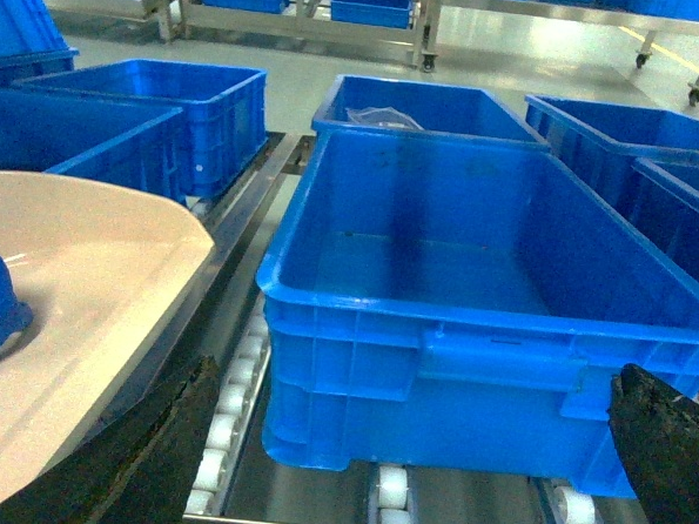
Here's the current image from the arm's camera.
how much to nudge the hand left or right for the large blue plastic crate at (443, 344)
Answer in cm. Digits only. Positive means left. -4
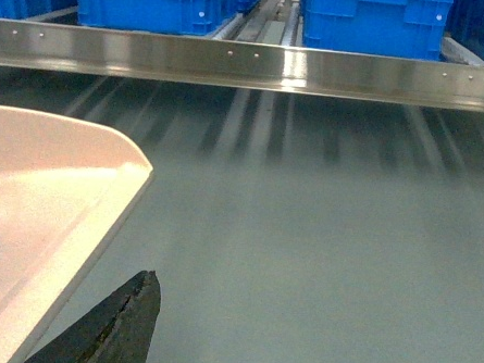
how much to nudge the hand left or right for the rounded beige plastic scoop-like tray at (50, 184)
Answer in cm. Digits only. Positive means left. 18
